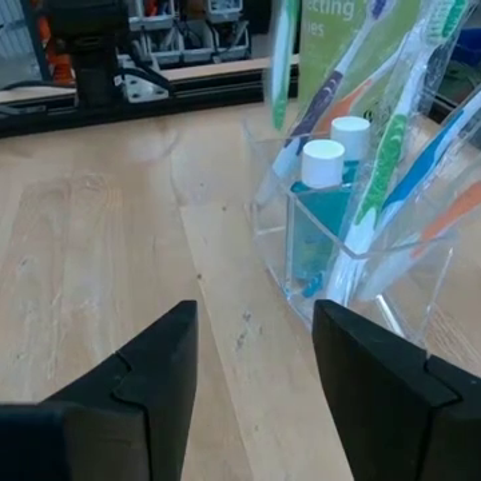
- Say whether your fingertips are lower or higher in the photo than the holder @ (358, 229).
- lower
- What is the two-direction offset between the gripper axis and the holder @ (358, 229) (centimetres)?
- right: 6.8cm and down: 2.0cm
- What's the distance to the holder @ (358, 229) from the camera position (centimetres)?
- about 23.5cm
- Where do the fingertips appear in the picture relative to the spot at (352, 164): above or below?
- below
